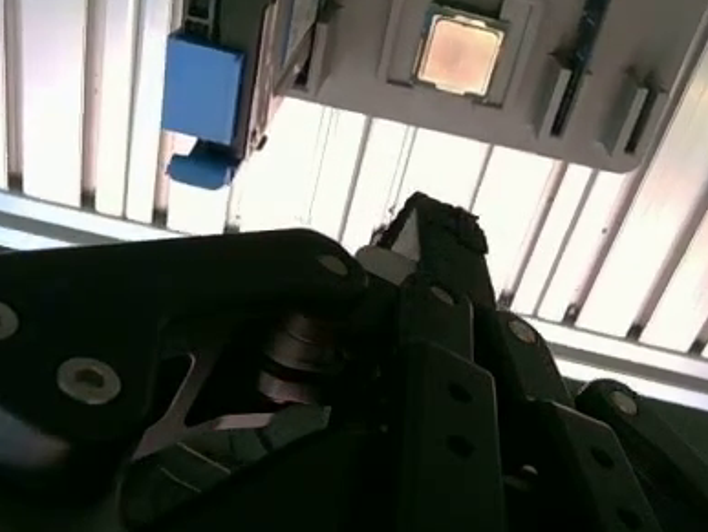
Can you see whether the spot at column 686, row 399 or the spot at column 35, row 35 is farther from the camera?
spot at column 686, row 399
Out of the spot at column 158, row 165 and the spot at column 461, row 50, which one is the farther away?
spot at column 158, row 165
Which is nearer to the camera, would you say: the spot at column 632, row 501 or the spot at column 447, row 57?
spot at column 632, row 501
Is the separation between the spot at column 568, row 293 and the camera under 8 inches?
No
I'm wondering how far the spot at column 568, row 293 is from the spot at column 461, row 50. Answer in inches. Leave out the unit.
6.2
